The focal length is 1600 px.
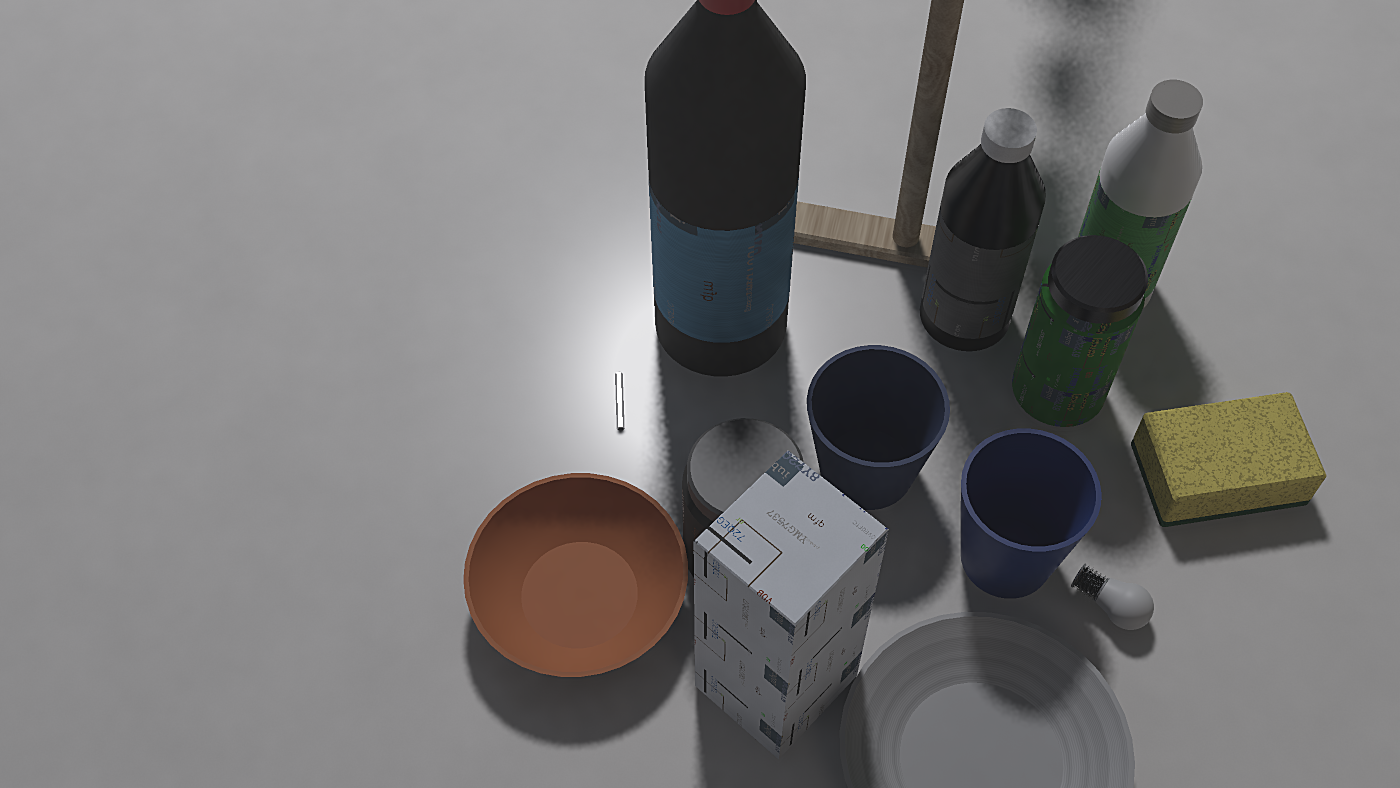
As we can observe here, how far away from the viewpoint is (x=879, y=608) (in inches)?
37.69

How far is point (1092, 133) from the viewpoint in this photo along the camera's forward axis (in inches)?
45.40

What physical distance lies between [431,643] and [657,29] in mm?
513

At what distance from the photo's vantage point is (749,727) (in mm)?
907

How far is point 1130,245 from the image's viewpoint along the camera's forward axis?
1.001m

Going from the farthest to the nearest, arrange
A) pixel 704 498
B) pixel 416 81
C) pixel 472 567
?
pixel 416 81
pixel 472 567
pixel 704 498

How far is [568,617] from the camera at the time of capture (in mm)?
950

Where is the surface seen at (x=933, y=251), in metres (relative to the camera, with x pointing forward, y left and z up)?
(1.007, -0.147, 0.090)

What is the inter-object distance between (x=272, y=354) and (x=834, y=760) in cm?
45.1

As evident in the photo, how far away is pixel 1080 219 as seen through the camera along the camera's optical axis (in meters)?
1.112

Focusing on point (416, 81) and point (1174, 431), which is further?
point (416, 81)

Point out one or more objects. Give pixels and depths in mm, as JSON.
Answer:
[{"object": "cup", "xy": [1023, 509], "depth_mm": 974}]

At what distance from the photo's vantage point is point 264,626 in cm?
95.2

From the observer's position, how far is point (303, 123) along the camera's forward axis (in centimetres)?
115.9

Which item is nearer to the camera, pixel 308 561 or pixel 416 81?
pixel 308 561

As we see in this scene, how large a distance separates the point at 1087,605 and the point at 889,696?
139 millimetres

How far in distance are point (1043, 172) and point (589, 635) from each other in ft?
1.542

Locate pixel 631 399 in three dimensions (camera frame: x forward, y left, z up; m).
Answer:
(1.035, 0.044, -0.004)
